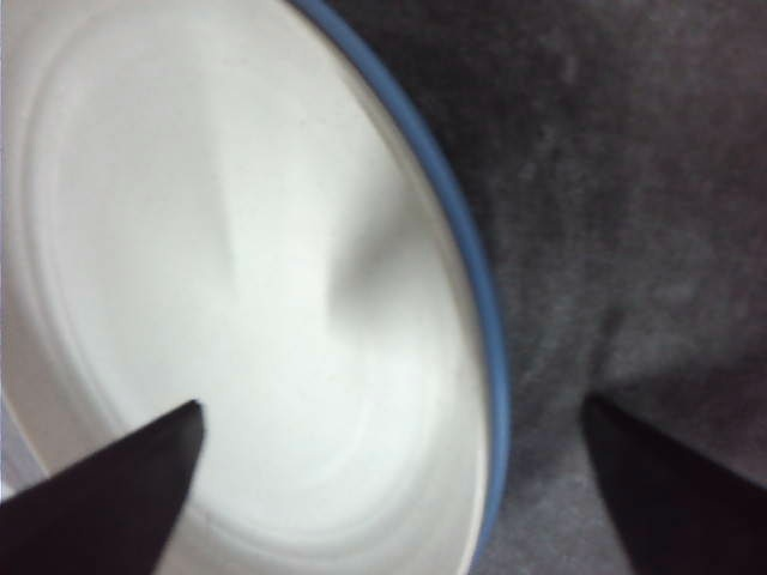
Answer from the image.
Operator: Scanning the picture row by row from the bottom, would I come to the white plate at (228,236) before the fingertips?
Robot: No
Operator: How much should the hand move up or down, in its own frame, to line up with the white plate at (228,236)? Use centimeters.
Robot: Up by 2.8 cm
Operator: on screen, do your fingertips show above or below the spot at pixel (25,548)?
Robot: Above
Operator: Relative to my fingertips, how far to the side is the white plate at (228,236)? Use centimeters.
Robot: Left by 5.0 cm
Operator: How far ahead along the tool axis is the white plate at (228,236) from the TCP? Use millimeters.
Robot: 51 mm
